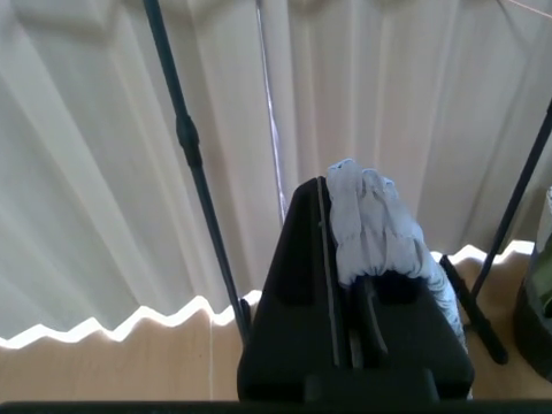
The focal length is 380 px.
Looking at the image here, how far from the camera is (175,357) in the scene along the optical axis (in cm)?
125.5

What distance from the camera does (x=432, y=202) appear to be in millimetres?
1154

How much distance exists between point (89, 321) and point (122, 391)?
27.6 cm

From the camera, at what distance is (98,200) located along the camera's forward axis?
954 mm

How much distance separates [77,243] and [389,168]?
34.58 inches

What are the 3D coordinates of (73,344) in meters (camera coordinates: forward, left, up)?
(1.335, 0.692, -0.471)

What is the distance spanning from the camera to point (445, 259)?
4.409 feet

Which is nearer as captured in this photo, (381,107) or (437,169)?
(381,107)

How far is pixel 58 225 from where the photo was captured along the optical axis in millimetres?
1010

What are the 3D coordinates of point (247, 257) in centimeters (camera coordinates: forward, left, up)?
(120.6, 8.8, -15.8)

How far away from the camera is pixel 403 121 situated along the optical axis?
91.8 centimetres

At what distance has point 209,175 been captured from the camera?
96.0 centimetres

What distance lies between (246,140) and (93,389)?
0.939 meters

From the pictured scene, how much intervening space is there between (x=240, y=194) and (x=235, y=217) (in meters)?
0.092

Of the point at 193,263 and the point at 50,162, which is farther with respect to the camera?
the point at 193,263

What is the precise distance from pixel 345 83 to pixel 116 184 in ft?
1.879

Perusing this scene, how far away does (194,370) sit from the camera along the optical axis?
1212 millimetres

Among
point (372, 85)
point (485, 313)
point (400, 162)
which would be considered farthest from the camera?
point (485, 313)

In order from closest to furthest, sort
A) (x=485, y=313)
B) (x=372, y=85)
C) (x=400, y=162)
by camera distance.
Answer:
(x=372, y=85) < (x=400, y=162) < (x=485, y=313)

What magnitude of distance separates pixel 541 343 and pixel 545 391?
15.3 centimetres

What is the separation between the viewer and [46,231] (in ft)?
3.320

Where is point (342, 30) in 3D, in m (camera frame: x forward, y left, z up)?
(0.737, -0.131, 0.350)

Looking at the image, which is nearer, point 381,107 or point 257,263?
point 381,107
